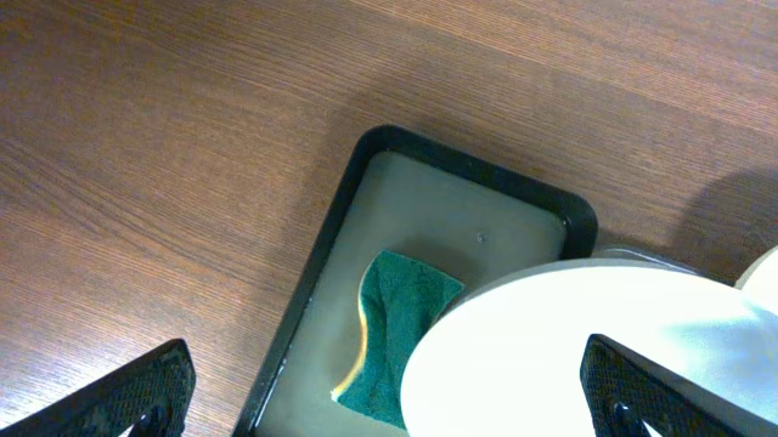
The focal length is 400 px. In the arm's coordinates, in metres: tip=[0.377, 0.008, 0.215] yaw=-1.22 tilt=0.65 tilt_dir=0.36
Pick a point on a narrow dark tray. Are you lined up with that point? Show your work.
Narrow dark tray: pixel (390, 138)
Where the gripper would land if lowered straight down: (390, 317)
Error right in the image ≈ -0.001 m
Error up in the image ≈ 0.140 m
Image right, in the arm's axes = (cos(yaw), sin(yaw)) = (cos(-1.22), sin(-1.22)) = (0.344, -0.939)
Image up, in the arm's axes = (-sin(yaw), cos(yaw)) = (0.939, 0.344)
Move = error right × image right + error up × image up = -0.001 × (0.344, -0.939) + 0.140 × (0.939, 0.344) = (0.131, 0.049) m
Goal = tip + move = (0.377, 0.008) + (0.131, 0.049) = (0.508, 0.057) m
Distance to move = √(0.131² + 0.049²) = 0.140 m
Lined up (within 0.02 m)? 0.140 ≥ 0.02, so no
